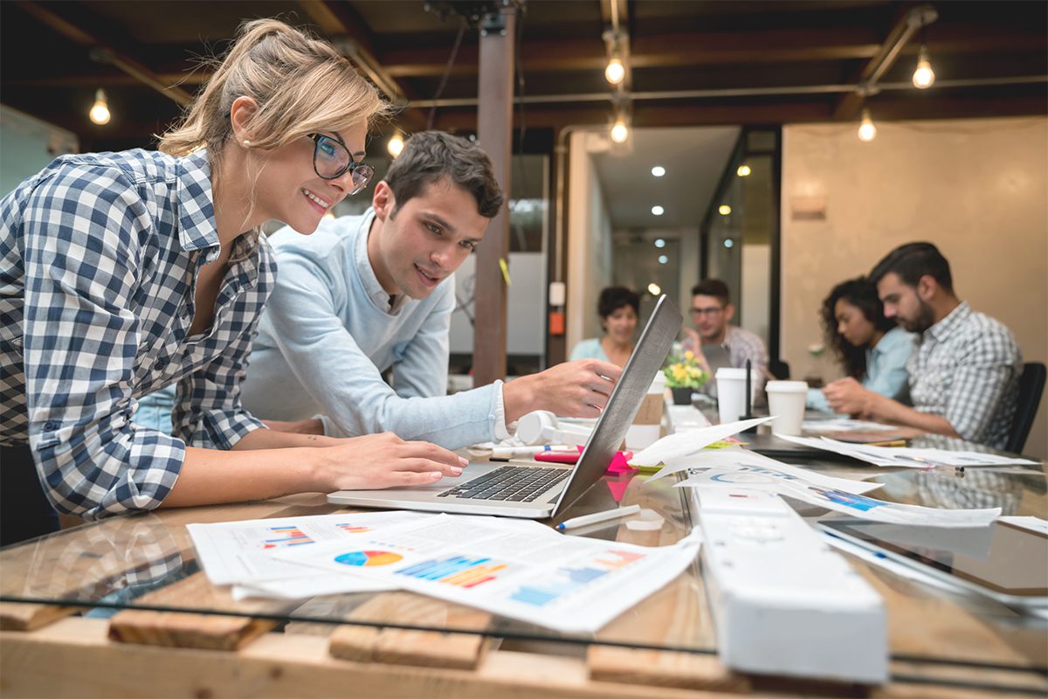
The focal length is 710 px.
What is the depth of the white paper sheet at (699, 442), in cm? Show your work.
Edges: (630, 465), (767, 416)
Real size ~ 21.2 cm
Size in the image = sqrt((767 - 630)**2 + (465 - 416)**2) = 145 px
Depth = focal length * real size / size in the image = 710 * 21.2 / 145 = 103.8 cm
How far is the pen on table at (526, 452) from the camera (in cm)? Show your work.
Edges: (489, 454), (573, 450)
Real size ~ 15.6 cm
Size in the image = sqrt((573 - 489)**2 + (454 - 450)**2) = 84 px
Depth = focal length * real size / size in the image = 710 * 15.6 / 84 = 131.9 cm
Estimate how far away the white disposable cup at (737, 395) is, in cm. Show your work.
Edges: (734, 368), (734, 422)
Real size ~ 14.2 cm
Size in the image = 422 - 368 = 54 px
Depth = focal length * real size / size in the image = 710 * 14.2 / 54 = 186.7 cm
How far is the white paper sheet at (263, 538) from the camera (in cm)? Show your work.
Edges: (189, 535), (427, 517)
Real size ~ 21.3 cm
Size in the image = sqrt((427 - 189)**2 + (535 - 517)**2) = 239 px
Depth = focal length * real size / size in the image = 710 * 21.3 / 239 = 63.3 cm
